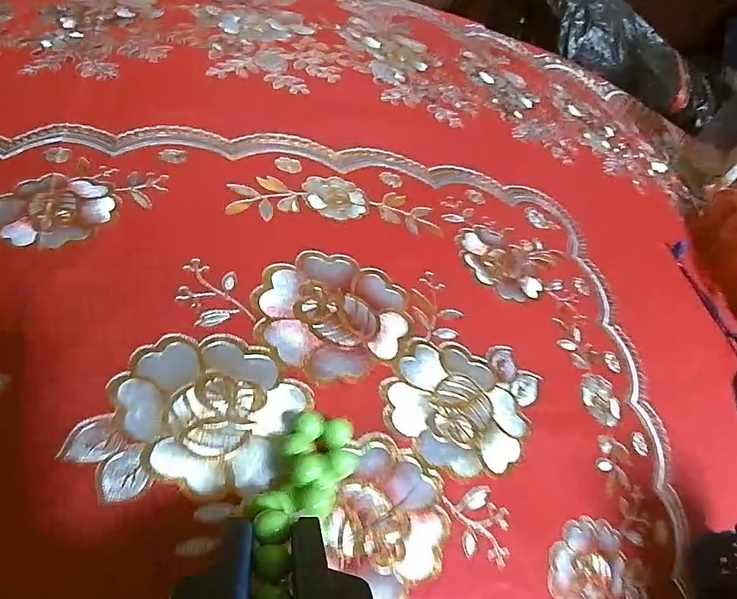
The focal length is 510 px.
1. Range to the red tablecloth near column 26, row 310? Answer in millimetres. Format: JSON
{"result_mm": 141}
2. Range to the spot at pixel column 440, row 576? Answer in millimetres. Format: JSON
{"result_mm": 146}
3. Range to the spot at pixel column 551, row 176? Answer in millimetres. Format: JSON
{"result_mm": 332}
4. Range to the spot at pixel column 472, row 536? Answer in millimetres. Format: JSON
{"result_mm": 159}
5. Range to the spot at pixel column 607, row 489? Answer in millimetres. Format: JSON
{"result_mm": 197}
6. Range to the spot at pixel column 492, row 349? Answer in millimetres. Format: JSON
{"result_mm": 211}
